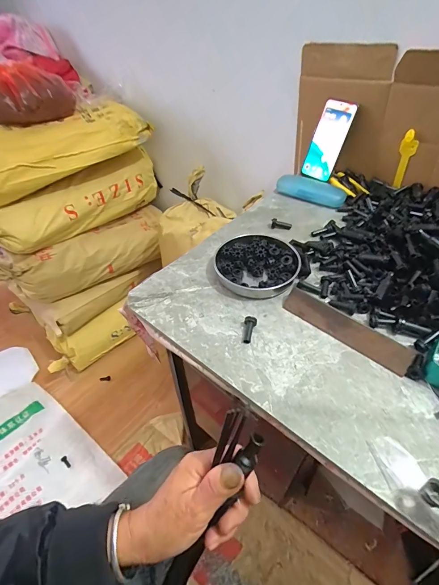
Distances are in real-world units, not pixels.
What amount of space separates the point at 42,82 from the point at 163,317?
2.874 feet

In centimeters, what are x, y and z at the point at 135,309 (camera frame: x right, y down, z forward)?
(-13.3, 2.7, 51.9)

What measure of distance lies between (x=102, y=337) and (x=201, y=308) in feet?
3.05

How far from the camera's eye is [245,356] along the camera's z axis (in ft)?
1.48

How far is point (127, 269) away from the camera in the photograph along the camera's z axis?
127.1 cm

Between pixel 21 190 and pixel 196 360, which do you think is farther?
pixel 21 190

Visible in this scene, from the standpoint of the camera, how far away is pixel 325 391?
41.3 cm

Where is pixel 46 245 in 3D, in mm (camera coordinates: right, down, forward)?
(-539, -145, 1026)

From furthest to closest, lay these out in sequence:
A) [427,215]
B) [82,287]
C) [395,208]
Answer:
[82,287] > [395,208] > [427,215]

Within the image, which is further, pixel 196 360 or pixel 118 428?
pixel 118 428

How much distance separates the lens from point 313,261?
57.5 centimetres

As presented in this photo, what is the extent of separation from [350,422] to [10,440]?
1229 millimetres

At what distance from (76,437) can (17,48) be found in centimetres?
130.7

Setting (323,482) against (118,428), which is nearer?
(323,482)

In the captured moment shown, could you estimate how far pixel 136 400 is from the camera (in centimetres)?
127.2

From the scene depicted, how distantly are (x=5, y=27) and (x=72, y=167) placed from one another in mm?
434

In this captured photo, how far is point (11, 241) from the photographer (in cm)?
93.7

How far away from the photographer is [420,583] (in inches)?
33.48

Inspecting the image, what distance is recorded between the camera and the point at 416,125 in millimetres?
652

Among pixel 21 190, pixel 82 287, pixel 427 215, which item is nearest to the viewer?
pixel 427 215

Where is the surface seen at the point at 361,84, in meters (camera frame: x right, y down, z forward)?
(0.294, -0.433, 0.685)

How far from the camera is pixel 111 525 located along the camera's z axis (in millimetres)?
289

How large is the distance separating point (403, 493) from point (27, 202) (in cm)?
107.6
